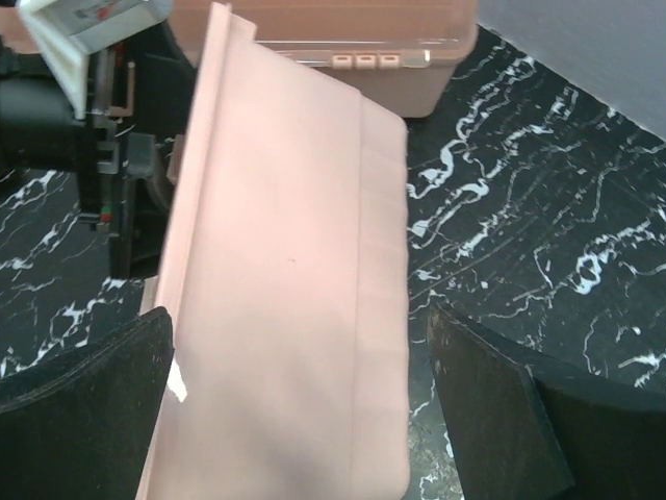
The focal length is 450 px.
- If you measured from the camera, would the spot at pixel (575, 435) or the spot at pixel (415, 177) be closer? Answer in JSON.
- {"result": "spot at pixel (575, 435)"}
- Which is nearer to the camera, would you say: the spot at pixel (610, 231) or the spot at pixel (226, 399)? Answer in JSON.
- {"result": "spot at pixel (226, 399)"}
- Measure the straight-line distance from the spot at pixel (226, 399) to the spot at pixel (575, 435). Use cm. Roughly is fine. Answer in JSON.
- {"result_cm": 15}
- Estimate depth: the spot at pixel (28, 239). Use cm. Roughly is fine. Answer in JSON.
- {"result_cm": 44}
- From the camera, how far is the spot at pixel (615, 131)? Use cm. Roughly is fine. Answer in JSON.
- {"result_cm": 49}
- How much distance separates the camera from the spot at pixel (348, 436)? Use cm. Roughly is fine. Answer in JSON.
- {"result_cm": 22}
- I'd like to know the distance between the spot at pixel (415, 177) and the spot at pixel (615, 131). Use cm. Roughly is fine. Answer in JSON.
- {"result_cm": 22}
